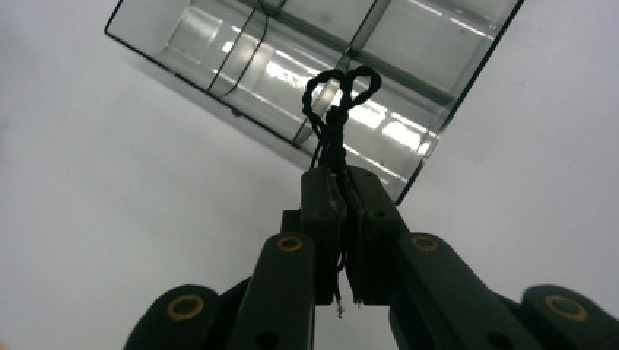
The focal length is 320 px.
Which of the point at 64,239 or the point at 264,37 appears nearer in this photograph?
the point at 264,37

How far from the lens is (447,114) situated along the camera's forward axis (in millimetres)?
178

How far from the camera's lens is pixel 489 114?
17.8cm

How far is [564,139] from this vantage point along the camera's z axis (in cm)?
17.1

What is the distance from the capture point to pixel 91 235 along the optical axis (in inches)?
8.73

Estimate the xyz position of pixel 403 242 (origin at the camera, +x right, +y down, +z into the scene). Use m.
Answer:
(0.022, 0.016, 0.073)

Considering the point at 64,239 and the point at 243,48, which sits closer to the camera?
the point at 243,48

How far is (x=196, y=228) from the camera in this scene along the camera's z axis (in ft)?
0.68

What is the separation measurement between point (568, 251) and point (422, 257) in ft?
0.51

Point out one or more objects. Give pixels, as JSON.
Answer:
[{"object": "black twisted wire tie", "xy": [336, 110]}]

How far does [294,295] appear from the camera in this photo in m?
0.06

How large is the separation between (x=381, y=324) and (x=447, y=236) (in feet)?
0.21

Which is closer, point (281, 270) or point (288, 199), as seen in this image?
point (281, 270)

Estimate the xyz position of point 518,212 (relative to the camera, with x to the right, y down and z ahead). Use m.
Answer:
(0.115, 0.021, 0.173)

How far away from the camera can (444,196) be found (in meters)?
0.18

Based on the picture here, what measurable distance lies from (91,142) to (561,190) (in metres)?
0.30

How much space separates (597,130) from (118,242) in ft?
0.98

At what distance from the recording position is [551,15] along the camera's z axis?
0.17 metres
